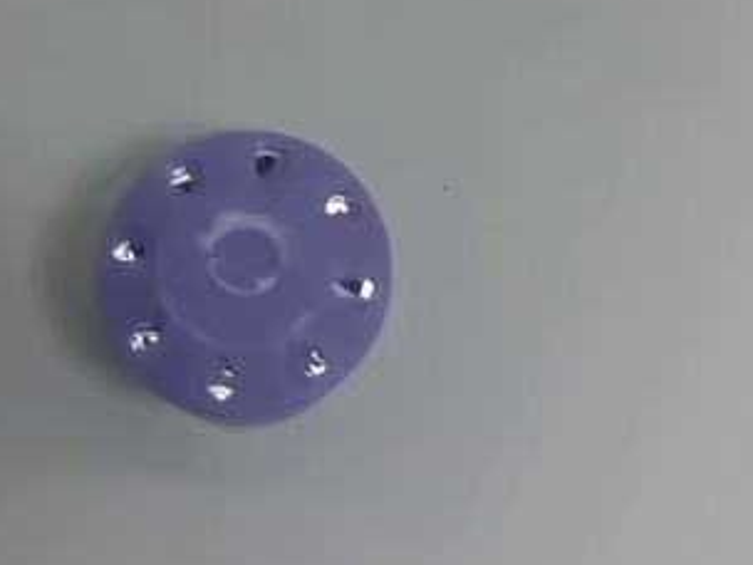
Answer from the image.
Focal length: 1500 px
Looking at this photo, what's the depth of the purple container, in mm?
384
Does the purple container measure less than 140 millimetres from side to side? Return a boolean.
true
